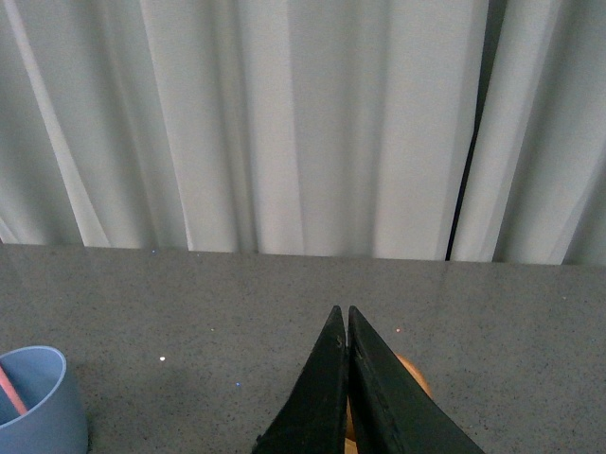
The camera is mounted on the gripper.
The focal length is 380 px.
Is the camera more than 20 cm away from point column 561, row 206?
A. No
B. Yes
B
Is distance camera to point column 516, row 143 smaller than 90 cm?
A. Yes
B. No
A
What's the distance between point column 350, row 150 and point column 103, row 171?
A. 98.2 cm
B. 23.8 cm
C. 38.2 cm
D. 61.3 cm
C
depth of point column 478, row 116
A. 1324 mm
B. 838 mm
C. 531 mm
C
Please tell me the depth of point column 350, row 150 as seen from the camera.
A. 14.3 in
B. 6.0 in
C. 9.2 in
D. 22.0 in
D
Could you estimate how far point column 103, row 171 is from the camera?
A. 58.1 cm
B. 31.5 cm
A
